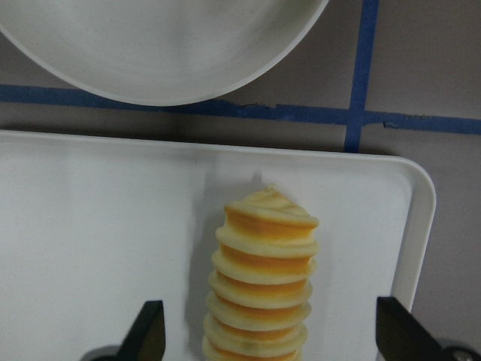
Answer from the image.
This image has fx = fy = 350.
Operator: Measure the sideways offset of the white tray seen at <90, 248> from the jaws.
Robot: Left 11 centimeters
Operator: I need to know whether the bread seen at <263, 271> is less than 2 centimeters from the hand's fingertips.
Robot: Nope
